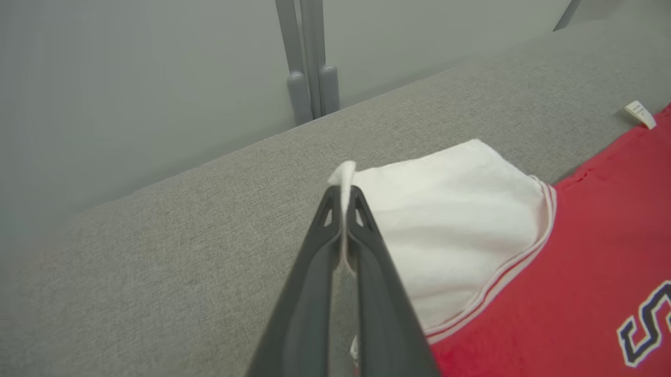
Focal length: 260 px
The pale wall seen at <131, 79> has a depth from the camera of 38.6cm.
The straight-line distance between the spot at <320, 46> and the pale wall seen at <131, 79> is 31.7cm.
Of the spot at <605, 270> and the spot at <89, 85>, the shallower in depth is the spot at <605, 270>.
Seen from the camera, the spot at <278, 26> lies at a depth of 42.9cm.
The range from the camera to the spot at <514, 78> is 32.3cm.
Along the camera's viewing axis, the spot at <320, 46> is 48.4cm out.
The camera depth at the spot at <577, 276> is 16.5cm.
A straight line from the spot at <605, 270> to the spot at <278, 26> would be 50.0cm long.
